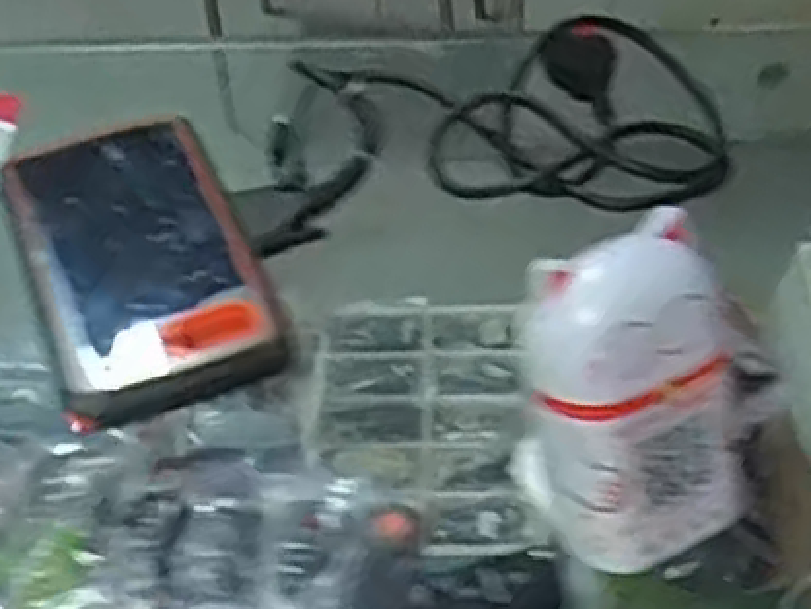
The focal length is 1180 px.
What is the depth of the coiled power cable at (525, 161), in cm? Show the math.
Edge pixels: (292, 64), (733, 166)
True span ~ 28.3 cm
Span in the image = sqrt((733 - 292)**2 + (166 - 64)**2) = 453 px
Distance = focal length * true span / span in the image = 1180 * 28.3 / 453 = 73.7 cm
